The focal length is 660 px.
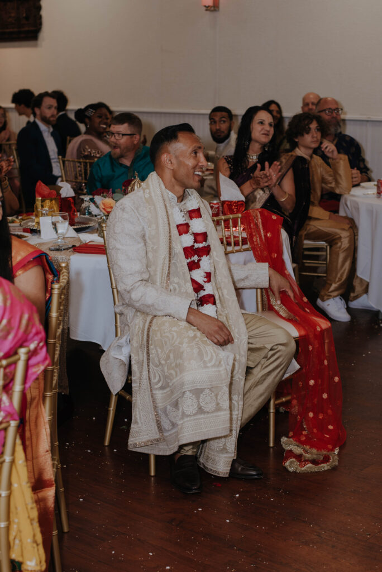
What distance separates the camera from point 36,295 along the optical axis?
1.94m

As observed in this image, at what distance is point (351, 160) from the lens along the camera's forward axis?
19.7ft

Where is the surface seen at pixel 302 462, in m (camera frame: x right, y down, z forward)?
(0.44, 0.70, 2.60)

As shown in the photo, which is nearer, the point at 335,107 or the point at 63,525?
the point at 63,525

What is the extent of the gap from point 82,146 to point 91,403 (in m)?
3.16

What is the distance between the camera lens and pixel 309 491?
245 cm

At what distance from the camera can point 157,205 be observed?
8.46ft

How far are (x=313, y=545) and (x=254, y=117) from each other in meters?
2.67

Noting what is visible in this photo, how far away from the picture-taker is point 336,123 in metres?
6.00

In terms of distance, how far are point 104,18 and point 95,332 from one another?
6.62 metres

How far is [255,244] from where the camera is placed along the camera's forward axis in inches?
122

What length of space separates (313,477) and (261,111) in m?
2.36

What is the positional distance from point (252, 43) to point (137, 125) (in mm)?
3686

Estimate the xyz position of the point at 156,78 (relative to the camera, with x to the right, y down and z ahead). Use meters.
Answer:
(-0.43, -2.57, 8.14)

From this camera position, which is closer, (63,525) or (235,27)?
(63,525)

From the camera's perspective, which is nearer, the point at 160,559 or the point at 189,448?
the point at 160,559

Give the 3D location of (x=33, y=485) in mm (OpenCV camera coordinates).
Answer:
(-420, 532, 1752)

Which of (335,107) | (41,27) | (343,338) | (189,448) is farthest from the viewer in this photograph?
(41,27)

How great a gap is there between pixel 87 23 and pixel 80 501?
7642mm

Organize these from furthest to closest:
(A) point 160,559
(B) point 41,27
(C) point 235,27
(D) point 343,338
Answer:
(B) point 41,27 → (C) point 235,27 → (D) point 343,338 → (A) point 160,559

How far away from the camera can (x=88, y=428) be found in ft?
9.76

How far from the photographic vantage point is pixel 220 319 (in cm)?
261

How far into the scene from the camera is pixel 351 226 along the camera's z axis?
15.8 feet
